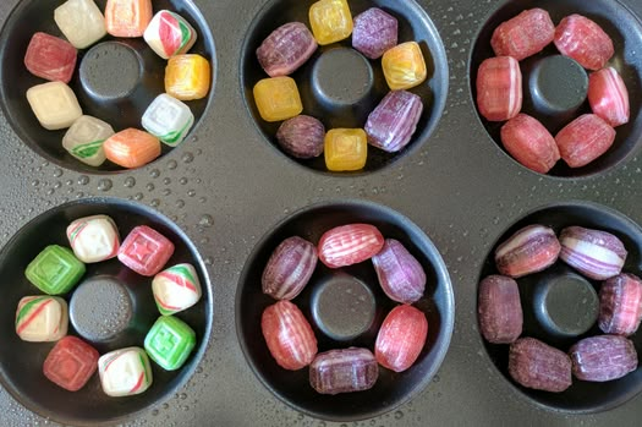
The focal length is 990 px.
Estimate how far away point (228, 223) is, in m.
0.367
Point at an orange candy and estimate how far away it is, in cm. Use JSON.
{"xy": [131, 148], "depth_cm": 37.0}
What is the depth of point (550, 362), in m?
0.365
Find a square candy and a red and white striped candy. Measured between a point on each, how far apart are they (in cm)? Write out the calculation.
Square candy: at (55, 271), depth ~ 36.8 cm
Red and white striped candy: at (499, 88), depth ~ 38.2 cm
Offset in the image plane ~ 18.1 cm
Depth offset = 38.2 - 36.8 = 1.4 cm
Straight-line distance = sqrt(offset in the image plane**2 + depth offset**2) = sqrt(18.1**2 + 1.4**2) = 18.2 cm
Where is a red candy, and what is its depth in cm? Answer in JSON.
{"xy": [401, 338], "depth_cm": 36.2}
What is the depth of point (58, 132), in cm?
38.9
